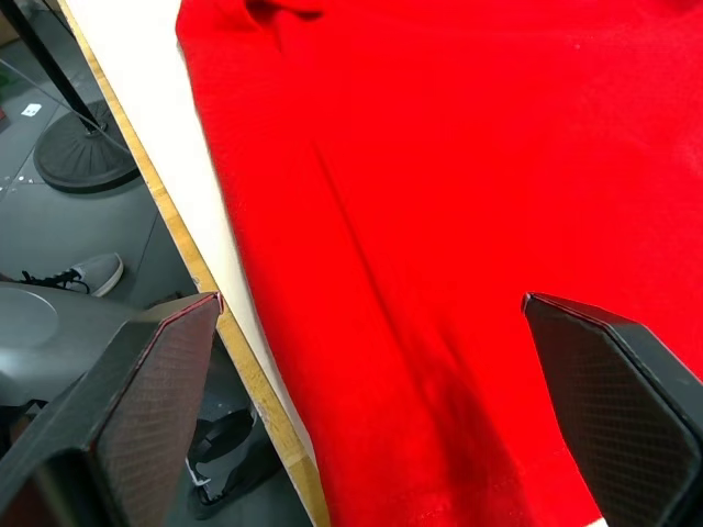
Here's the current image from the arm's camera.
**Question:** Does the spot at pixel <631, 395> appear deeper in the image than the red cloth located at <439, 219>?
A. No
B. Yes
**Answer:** A.

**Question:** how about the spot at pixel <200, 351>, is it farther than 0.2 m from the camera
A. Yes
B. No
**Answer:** B.

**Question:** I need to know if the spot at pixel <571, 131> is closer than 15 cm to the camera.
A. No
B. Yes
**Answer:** A.

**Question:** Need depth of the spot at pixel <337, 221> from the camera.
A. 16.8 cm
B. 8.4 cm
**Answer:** A.

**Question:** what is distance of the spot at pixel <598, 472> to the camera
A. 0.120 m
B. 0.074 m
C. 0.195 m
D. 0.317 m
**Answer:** B.

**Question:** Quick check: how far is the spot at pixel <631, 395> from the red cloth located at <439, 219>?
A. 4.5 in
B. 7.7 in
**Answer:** A.

